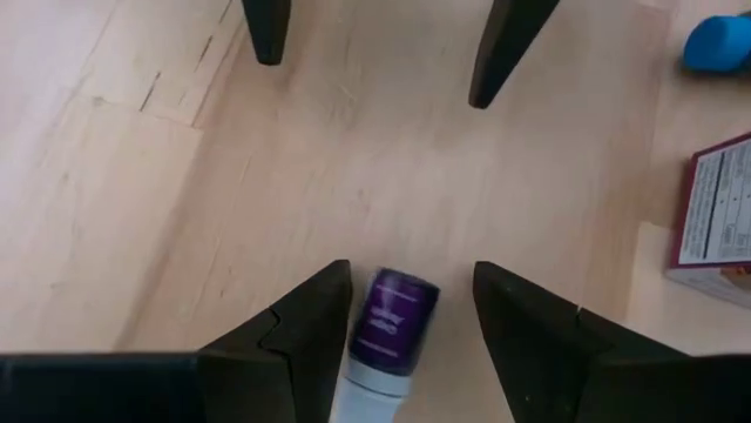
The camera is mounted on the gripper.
fingertip-to-purple-capped bottle at [393, 323] distance	0.02 m.
